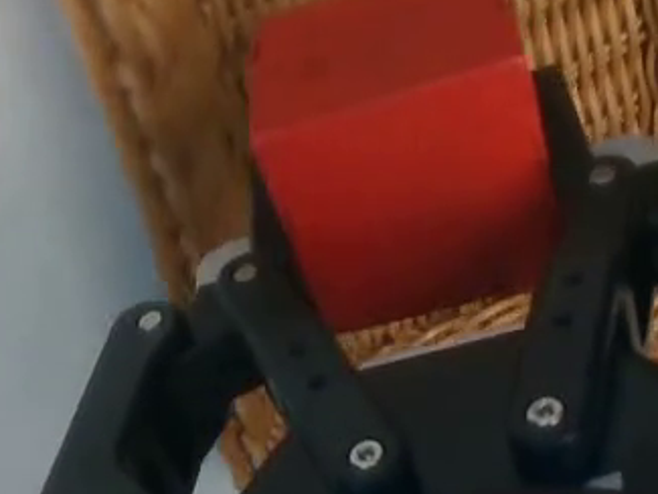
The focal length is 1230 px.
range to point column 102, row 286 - 15.7 in.
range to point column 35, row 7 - 13.6 in.
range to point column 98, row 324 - 16.0 in.
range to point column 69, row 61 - 14.1 in.
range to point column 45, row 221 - 15.0 in.
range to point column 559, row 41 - 15.0 in.
